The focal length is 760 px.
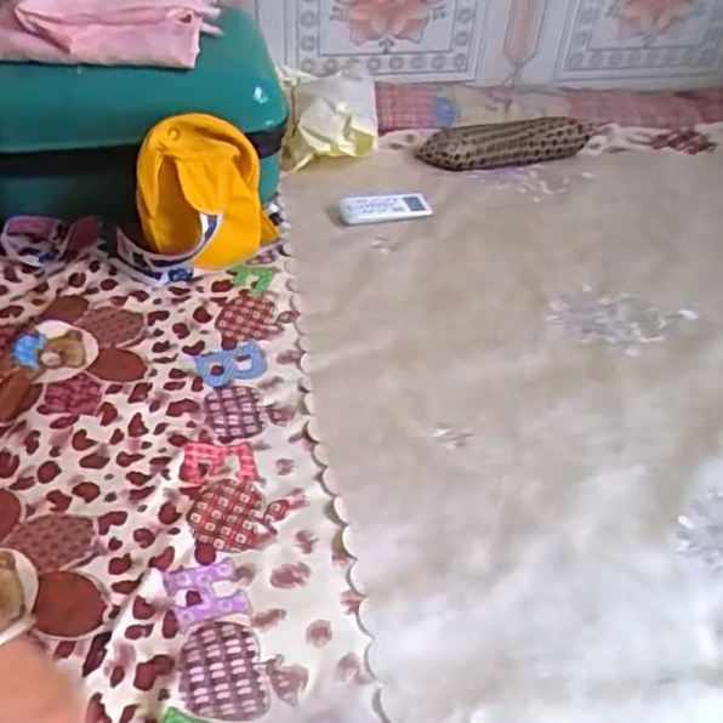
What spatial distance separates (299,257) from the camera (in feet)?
3.250

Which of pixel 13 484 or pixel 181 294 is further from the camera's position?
pixel 181 294

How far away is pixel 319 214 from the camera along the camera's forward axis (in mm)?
1057

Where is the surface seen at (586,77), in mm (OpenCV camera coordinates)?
(432, -546, 1451)

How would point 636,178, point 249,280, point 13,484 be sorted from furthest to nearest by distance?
point 636,178
point 249,280
point 13,484

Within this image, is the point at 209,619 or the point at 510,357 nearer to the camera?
the point at 209,619

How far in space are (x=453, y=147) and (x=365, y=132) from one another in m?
0.154

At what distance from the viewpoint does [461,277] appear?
0.994 metres

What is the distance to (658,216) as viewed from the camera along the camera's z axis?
112.4cm

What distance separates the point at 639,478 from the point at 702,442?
0.098m

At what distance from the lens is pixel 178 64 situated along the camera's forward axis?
0.919 meters

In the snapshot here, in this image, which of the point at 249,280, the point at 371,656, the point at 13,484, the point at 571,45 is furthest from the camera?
the point at 571,45

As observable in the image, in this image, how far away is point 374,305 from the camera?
95.3cm

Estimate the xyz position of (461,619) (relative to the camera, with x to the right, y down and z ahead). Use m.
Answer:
(0.083, 0.213, 0.624)

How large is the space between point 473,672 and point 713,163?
3.338 ft

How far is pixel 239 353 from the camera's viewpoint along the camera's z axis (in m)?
0.859

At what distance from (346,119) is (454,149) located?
0.611 ft

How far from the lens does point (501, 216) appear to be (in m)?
1.095

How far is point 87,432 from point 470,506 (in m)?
0.381

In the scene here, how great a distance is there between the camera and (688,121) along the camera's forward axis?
1.440m

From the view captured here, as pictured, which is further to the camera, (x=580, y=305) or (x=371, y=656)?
(x=580, y=305)

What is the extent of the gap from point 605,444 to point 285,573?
0.368 m

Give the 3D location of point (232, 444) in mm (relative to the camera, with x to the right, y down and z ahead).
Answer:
(-130, 83, 758)
